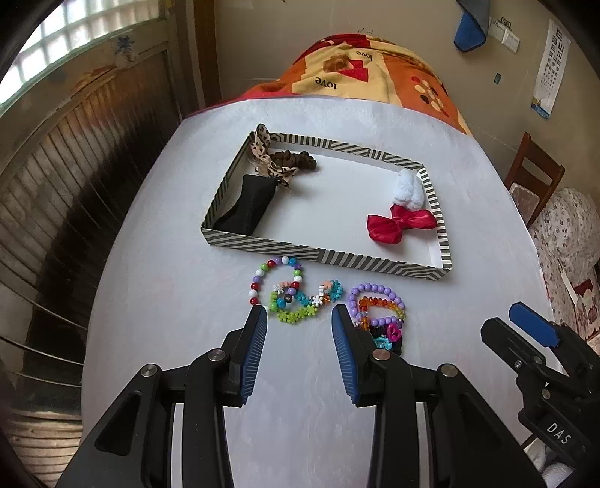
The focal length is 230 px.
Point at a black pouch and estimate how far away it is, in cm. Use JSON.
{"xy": [244, 216], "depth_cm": 28.1}
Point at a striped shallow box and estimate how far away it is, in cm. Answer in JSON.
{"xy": [215, 238], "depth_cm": 27.2}
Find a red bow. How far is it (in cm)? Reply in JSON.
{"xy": [384, 229], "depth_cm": 30.0}
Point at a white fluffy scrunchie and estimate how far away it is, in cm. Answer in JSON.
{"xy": [409, 195], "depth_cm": 32.2}
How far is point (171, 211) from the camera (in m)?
0.31
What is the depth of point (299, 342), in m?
0.24
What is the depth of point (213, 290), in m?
0.26
